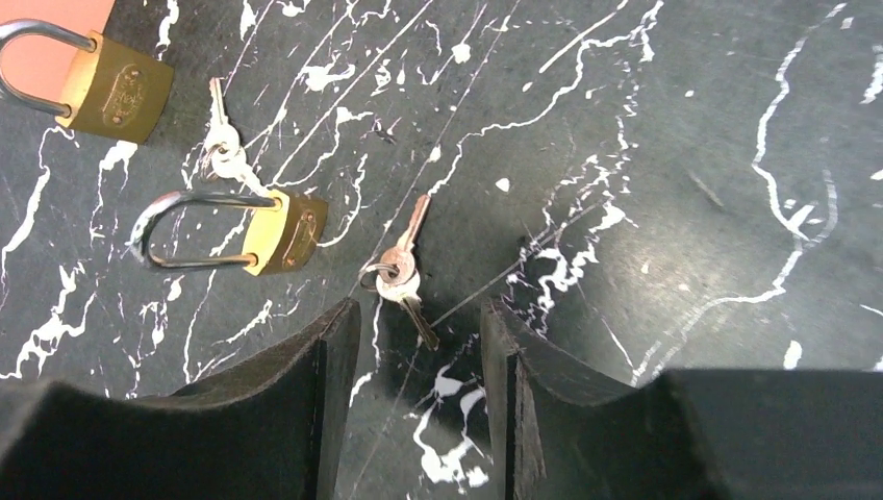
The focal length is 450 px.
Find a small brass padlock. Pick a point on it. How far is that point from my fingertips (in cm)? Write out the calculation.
Where the fingertips would meet: at (418, 308), depth ≈ 14.9 cm
Small brass padlock: at (118, 83), depth ≈ 16.9 cm
Ahead = object depth - fingertip depth = 16.9 - 14.9 = 2.0 cm
Right of the fingertips ≈ -11.5 cm
Down from the fingertips ≈ -8.2 cm
Distance = √(ahead² + right² + down²) = √(2.0² + (-11.5)² + (-8.2)²) = 14.3 cm
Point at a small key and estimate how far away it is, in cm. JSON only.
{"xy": [400, 294], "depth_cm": 16.5}
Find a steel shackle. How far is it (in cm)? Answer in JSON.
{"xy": [50, 108], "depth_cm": 15.8}
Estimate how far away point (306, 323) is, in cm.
17.6
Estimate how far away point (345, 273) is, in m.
0.171
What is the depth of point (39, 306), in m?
0.214
